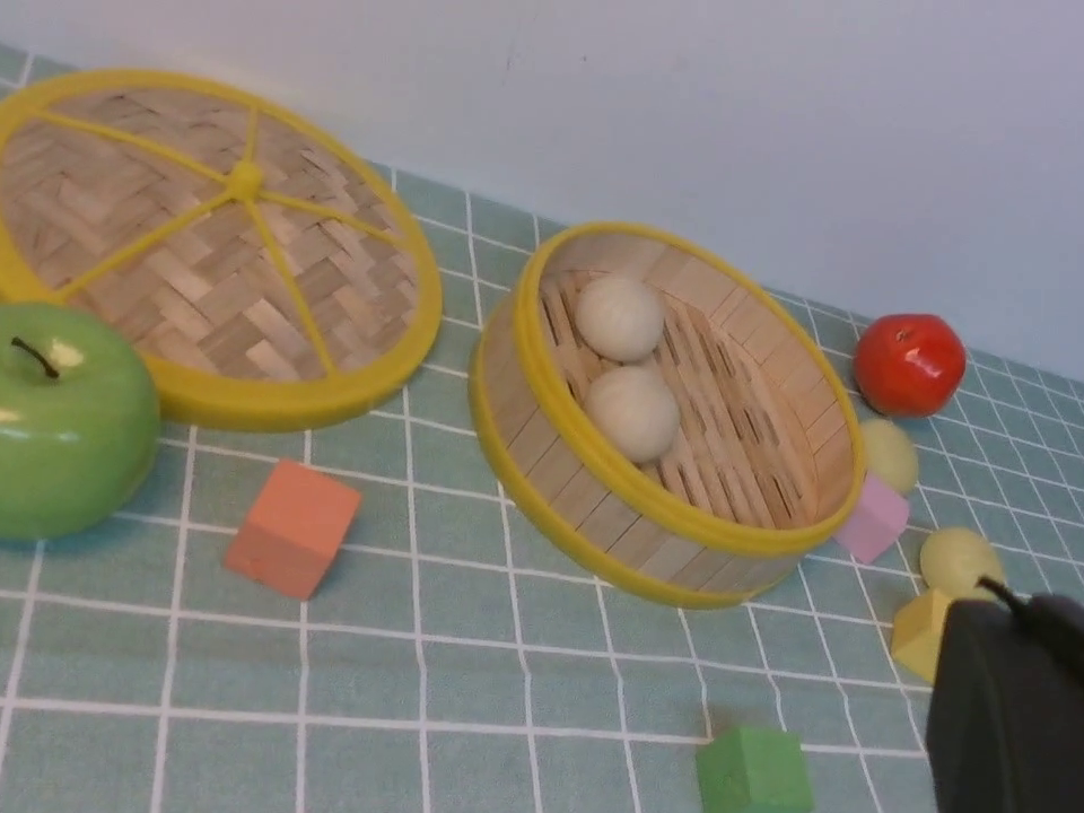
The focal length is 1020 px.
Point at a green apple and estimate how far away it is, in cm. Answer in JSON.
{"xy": [27, 404], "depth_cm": 32.6}
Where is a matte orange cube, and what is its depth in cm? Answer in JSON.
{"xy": [283, 549], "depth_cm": 39.0}
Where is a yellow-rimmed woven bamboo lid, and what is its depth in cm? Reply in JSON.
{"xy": [168, 210], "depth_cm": 45.6}
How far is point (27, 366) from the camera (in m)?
0.333
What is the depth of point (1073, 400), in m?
1.006
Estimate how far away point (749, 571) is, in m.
0.505
